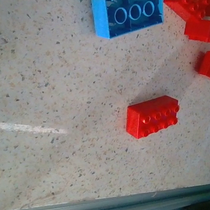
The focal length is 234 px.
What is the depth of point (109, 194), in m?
0.278
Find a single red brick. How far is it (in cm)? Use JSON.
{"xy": [152, 116], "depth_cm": 25.0}
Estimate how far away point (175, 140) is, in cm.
33.3
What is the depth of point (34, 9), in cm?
16.8
